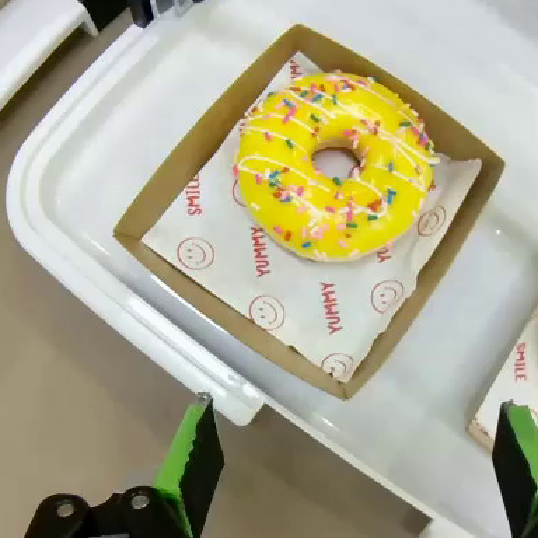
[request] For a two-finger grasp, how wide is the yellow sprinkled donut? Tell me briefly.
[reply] About 9.1 cm.
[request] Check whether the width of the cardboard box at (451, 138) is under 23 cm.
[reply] Yes
